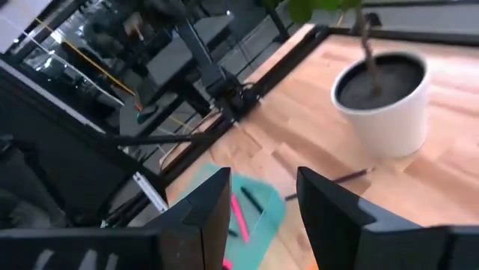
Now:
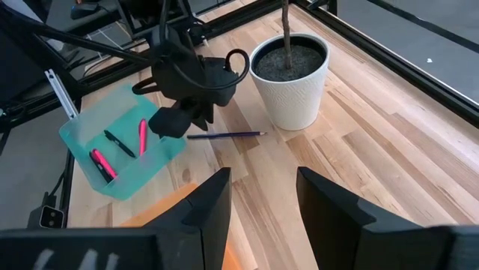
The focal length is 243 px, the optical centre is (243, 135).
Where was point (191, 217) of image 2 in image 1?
on the gripper
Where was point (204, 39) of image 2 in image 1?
[259, 98]
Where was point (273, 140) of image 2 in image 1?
[387, 174]
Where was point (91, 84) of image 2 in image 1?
[170, 175]
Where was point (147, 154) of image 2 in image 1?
[255, 230]
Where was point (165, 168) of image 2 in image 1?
[276, 240]
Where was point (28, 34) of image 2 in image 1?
[117, 149]
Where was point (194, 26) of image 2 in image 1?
[247, 91]
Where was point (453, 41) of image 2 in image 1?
out of view
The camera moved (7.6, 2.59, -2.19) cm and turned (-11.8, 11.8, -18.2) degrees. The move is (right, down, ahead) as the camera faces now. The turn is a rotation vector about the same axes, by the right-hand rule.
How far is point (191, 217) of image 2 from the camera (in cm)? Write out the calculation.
Same point in image 1: it moves with the camera, so can't triangulate
Depth by eye ≈ 6.2 cm
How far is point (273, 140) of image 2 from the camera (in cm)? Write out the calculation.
Same point in image 1: (387, 174)
Lens distortion: small
With the camera's turn undone = (387, 174) rotated by (11.8, -11.8, 18.2) degrees = (315, 154)
Parallax in x = 315 − 273 = 42 px
Pixels from centre = 315 − 243 = 72 px
Depth = (focal length × move right − pixels from centre × move ahead) / parallax = (243 × 7.6 − 72 × (-2.19)) / 42 = (1846.8 − (-157.68)) / 42 = 2004.48 / 42 = 47.7 cm
